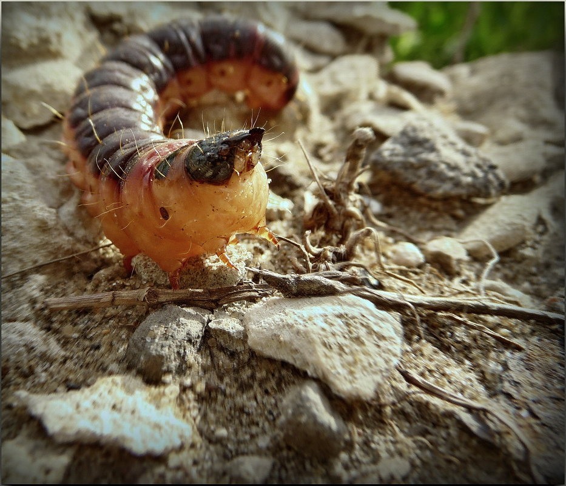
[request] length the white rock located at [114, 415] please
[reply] Roughly 1.8 cm.
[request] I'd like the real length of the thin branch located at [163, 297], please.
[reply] 2.9 cm or so.
